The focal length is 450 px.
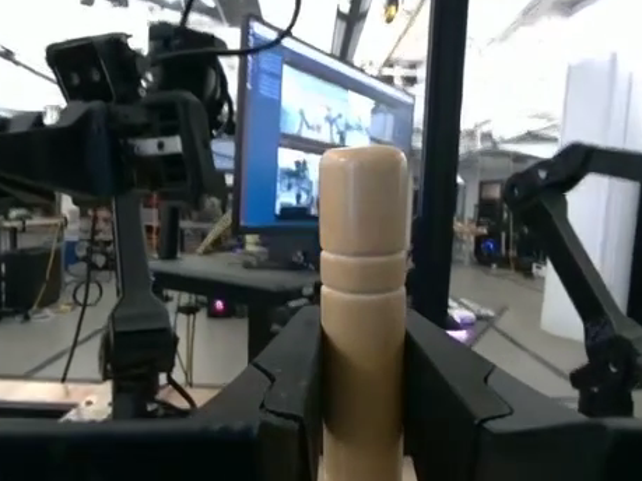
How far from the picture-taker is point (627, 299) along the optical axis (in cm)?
392.9

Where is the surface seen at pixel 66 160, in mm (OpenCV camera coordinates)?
(-152, -48, 269)

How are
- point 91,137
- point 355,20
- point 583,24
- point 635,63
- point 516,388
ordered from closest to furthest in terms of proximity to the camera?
1. point 516,388
2. point 91,137
3. point 355,20
4. point 635,63
5. point 583,24

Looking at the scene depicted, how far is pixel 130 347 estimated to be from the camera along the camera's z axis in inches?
20.76

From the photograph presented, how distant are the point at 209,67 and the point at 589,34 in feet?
15.816

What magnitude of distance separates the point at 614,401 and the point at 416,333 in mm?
602

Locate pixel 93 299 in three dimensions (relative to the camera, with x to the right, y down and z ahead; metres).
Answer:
(-2.246, 0.586, 4.416)

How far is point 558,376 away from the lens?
121.36 inches

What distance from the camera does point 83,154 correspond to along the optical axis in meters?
0.277

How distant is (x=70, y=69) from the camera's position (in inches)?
12.05

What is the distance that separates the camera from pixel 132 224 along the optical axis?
59.4 centimetres

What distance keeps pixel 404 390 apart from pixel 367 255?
33mm

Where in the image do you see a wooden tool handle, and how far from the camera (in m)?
[365, 245], 0.083 m

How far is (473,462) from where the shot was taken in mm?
66

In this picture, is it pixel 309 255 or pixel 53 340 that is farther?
pixel 53 340

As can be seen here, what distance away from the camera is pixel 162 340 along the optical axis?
545 mm

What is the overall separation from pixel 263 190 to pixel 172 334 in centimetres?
43.5

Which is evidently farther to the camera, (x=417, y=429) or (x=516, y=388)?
(x=417, y=429)
